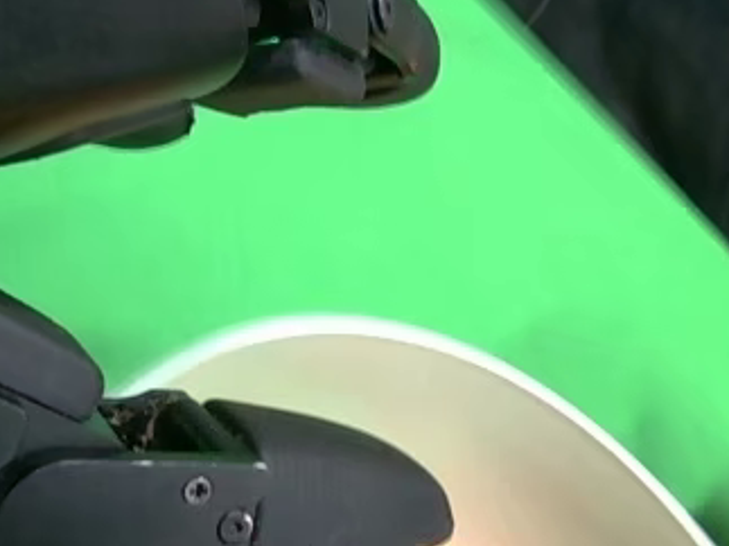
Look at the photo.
**Question:** Please compute the straight-line distance between point (x=678, y=1) and point (x=684, y=43).
[A] 2 cm
[B] 4 cm
**Answer:** [B]

**Question:** Point (x=684, y=43): less than 200 cm from camera?
[A] No
[B] Yes
**Answer:** [B]

**Question:** What distance is point (x=34, y=265) from the camera at?
[A] 70 cm
[B] 46 cm
[C] 20 cm
[D] 30 cm
**Answer:** [D]

**Question:** What's the camera depth reading for point (x=655, y=256)?
[A] 50 cm
[B] 32 cm
**Answer:** [A]

**Question:** If I'm looking through this camera, how far away is point (x=524, y=136)?
[A] 398 cm
[B] 201 cm
[C] 51 cm
[D] 101 cm
**Answer:** [C]

**Question:** Figure out whether point (x=163, y=188) or point (x=466, y=206) is nearer the camera.
[A] point (x=466, y=206)
[B] point (x=163, y=188)
**Answer:** [B]

